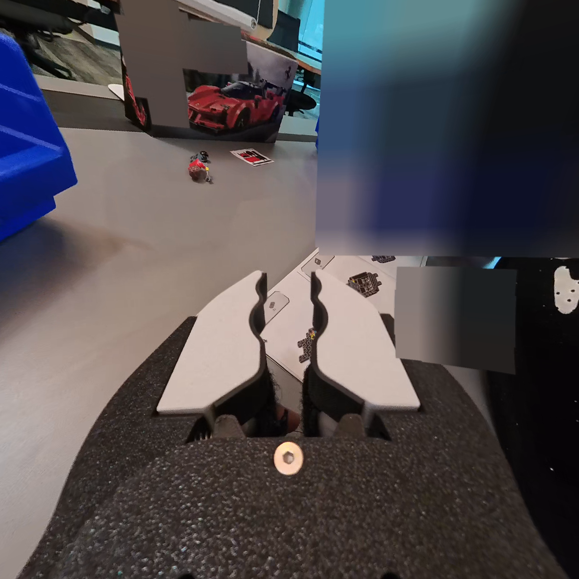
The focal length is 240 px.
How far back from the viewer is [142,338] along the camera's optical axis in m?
0.161

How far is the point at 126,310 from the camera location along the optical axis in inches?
6.69

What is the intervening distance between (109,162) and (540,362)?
50.3cm

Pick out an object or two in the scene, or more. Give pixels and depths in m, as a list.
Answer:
- grey table (141, 250): 0.211 m
- upright toy-car box (238, 103): 0.415 m
- sticker sheet (251, 156): 0.440 m
- instruction sheet (346, 269): 0.285 m

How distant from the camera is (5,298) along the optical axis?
0.150m

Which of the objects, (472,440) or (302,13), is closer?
(472,440)

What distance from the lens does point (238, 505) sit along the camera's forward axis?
44mm

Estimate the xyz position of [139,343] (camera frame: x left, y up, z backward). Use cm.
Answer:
(9.8, -3.5, -15.8)

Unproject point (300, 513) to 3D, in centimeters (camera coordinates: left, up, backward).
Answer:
(-0.2, -3.9, -4.3)

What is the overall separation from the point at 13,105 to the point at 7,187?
0.059 metres

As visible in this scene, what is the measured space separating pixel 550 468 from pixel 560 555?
0.176ft

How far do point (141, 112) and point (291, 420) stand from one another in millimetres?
447

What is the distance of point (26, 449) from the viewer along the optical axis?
11.1 centimetres

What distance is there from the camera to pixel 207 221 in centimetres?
26.8

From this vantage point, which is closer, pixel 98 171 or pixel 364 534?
pixel 364 534

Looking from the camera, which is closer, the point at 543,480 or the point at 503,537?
the point at 503,537

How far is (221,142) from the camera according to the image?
441 millimetres

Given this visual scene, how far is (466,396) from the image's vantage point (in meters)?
0.065
